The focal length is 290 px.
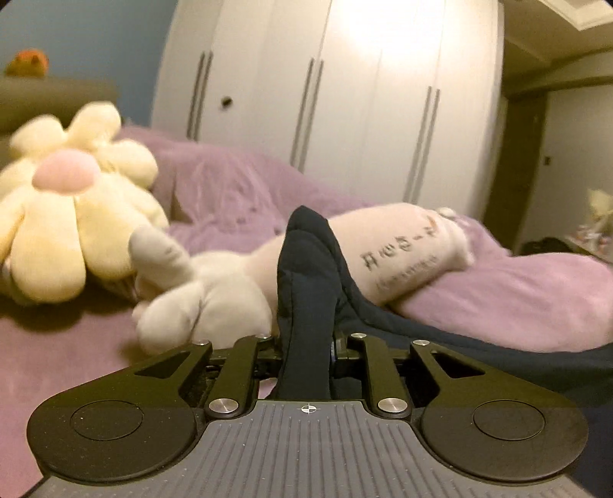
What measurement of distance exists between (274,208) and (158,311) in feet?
1.932

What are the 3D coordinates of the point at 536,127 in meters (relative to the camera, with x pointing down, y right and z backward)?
(-1.359, 2.481, -2.108)

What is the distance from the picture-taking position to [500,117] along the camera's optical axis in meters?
2.733

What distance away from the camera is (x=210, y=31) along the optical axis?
4.968ft

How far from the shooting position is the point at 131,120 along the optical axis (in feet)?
5.244

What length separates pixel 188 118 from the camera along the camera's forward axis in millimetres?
1779

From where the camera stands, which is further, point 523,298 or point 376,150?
point 376,150

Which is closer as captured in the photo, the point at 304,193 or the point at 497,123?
the point at 304,193

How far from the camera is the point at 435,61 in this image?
1.456 metres

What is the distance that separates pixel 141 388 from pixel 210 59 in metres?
2.179

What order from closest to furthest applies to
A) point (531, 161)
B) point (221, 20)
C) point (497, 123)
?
point (221, 20) → point (531, 161) → point (497, 123)

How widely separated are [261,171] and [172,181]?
29.3 centimetres

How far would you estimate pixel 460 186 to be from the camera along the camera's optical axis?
5.705ft

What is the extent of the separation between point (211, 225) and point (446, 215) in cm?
49.9

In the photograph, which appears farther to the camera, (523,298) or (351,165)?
(351,165)

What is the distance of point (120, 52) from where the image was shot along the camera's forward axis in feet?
3.984

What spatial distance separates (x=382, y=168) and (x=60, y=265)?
1808 millimetres

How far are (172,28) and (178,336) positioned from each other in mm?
2381

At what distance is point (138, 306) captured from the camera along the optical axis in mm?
293

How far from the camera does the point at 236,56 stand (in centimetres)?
158.7

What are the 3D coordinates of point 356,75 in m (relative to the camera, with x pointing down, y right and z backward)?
(-1.149, 0.321, -1.578)

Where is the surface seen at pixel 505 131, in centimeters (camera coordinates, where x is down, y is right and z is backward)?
(-154.7, 251.4, -273.8)

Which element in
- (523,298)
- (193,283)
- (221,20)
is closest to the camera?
(193,283)
